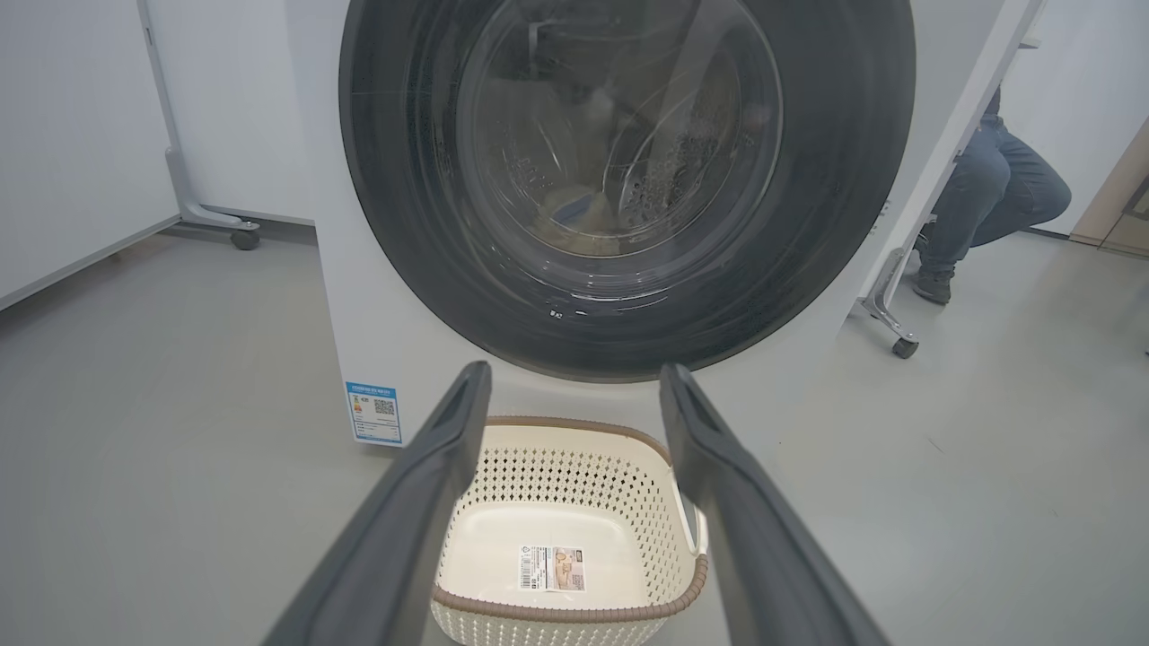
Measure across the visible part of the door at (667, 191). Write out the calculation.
Real span: about 47.4 cm
Edge pixels: (355, 191), (889, 191)
Span in the image = 889 - 355 = 534 px
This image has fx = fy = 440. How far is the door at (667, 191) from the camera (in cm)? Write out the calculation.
Depth = focal length * real span / span in the image = 440 * 47.4 / 534 = 39.1 cm
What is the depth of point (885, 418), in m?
0.886
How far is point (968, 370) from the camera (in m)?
1.103
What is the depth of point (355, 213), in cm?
44.4
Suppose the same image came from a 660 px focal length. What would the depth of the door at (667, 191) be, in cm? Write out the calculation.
Depth = focal length * real span / span in the image = 660 * 47.4 / 534 = 58.6 cm
